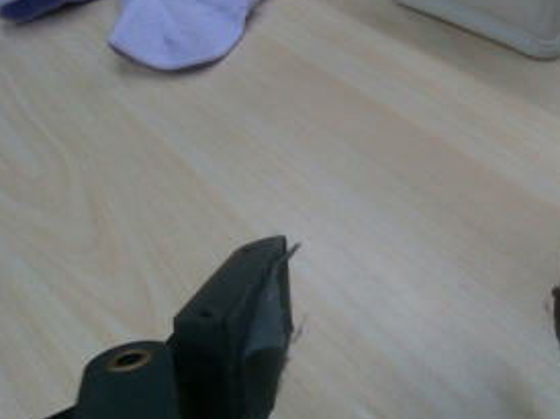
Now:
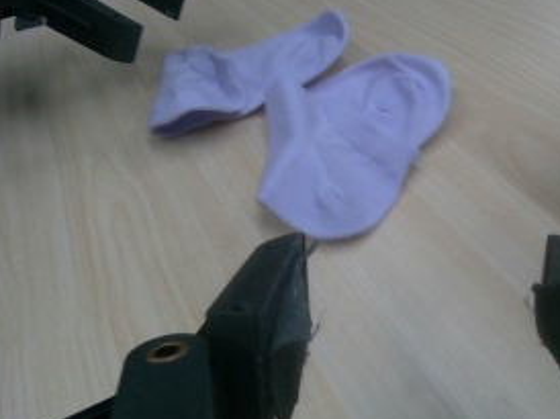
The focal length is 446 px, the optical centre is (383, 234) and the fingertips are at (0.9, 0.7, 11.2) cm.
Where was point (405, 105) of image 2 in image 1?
out of view
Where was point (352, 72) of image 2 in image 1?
out of view
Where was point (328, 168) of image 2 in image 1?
[172, 13]
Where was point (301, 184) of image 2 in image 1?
[149, 28]
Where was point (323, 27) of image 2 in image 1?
out of view
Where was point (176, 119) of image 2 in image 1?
out of view
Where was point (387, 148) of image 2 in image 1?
out of view
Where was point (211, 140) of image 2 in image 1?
[65, 20]
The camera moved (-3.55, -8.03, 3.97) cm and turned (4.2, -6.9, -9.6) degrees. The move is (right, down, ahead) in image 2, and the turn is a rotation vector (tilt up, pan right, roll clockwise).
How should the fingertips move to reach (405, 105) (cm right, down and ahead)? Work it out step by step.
In image 1: out of view, so can't triangulate
Estimated depth ≈ 24.9 cm
Right of the camera = (x − centre x) × depth / focal length = (405 − 383) × 24.9 / 446 = 1.2 cm
Down from the camera = (y − centre y) × depth / focal length = (105 − 234) × 24.9 / 446 = -7.2 cm
Offset = (right, down, depth) − fingertips = (1.2, -7.2, 24.9) − (0.9, 0.7, 11.2) = (0.3, -7.9, 13.7) cm
Would closing now pinch that exact spot? no
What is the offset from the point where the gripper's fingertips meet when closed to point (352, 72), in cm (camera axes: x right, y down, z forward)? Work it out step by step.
In image 1: out of view, so can't triangulate
Estimated depth ≈ 26.7 cm
Right of the camera = (x − centre x) × depth / focal length = (352 − 383) × 26.7 / 446 = -1.9 cm
Down from the camera = (y − centre y) × depth / focal length = (72 − 234) × 26.7 / 446 = -9.7 cm
Offset = (right, down, depth) − fingertips = (-1.9, -9.7, 26.7) − (0.9, 0.7, 11.2) = (-2.8, -10.4, 15.5) cm
Would closing now pinch that exact spot? no
